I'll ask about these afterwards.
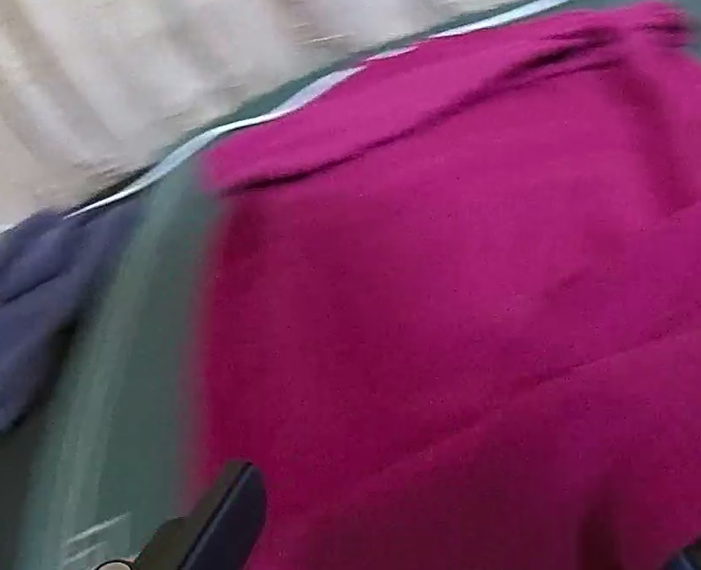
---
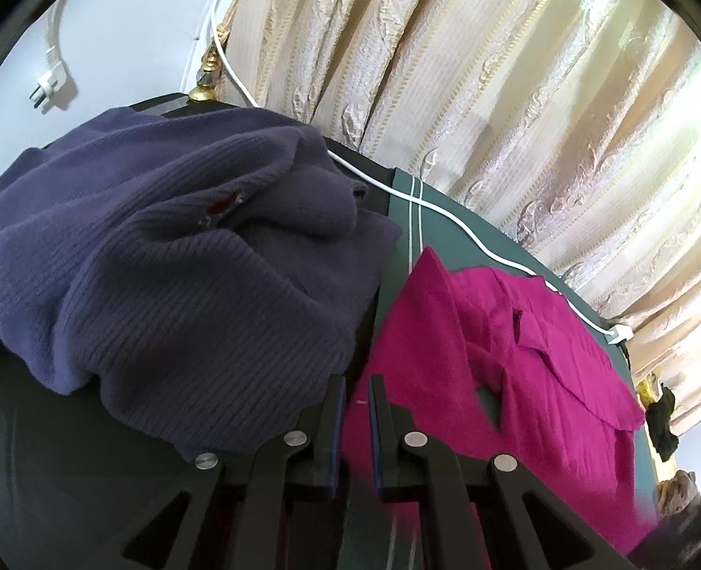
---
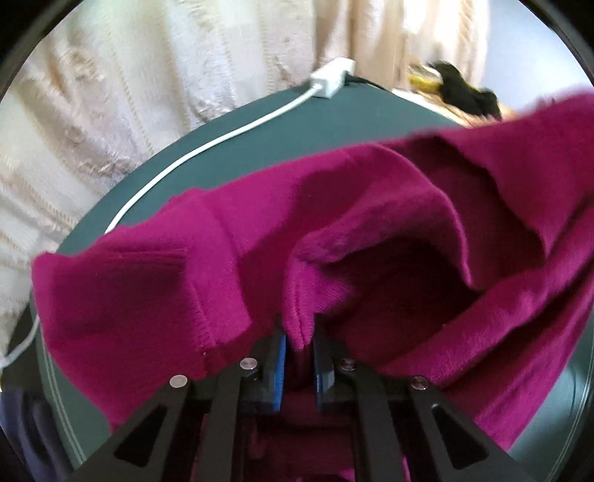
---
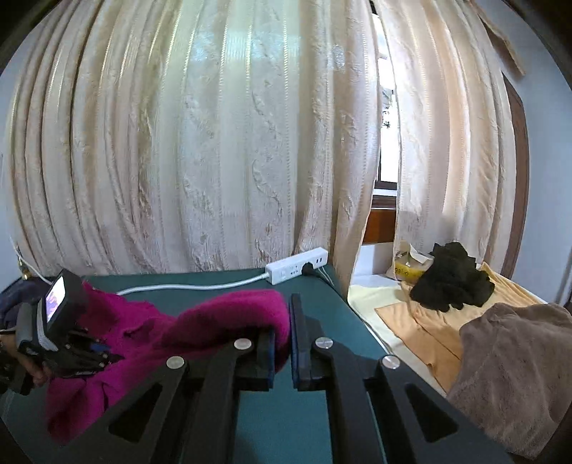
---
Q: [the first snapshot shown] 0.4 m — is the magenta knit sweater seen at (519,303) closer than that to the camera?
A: Yep
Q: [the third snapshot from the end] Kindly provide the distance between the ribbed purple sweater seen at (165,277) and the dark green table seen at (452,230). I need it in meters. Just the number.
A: 0.358
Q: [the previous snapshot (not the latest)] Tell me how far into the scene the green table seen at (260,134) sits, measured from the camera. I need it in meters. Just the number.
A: 0.216
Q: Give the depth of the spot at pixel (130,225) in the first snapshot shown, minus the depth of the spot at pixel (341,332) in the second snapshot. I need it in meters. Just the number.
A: 0.282
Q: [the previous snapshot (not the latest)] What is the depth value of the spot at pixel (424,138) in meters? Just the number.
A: 0.131
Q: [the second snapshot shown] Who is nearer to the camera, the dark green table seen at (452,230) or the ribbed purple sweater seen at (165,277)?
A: ribbed purple sweater
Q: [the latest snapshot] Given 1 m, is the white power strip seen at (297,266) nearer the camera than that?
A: Yep
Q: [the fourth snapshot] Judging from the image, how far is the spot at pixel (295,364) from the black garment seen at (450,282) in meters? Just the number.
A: 0.592
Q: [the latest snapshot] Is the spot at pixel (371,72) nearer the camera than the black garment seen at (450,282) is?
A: Yep
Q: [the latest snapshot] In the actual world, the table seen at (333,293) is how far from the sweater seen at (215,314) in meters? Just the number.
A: 0.410
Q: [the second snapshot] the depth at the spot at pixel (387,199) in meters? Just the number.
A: 0.357
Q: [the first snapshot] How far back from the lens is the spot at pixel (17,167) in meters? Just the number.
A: 0.627
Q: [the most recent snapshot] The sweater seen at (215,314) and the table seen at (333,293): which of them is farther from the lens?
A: table
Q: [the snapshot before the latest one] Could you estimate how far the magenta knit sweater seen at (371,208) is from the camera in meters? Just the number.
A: 0.105
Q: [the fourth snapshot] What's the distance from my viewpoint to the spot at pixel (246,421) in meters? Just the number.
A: 0.198
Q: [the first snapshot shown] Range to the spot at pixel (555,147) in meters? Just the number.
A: 0.251
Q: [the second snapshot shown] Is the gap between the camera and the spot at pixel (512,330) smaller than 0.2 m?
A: Nope
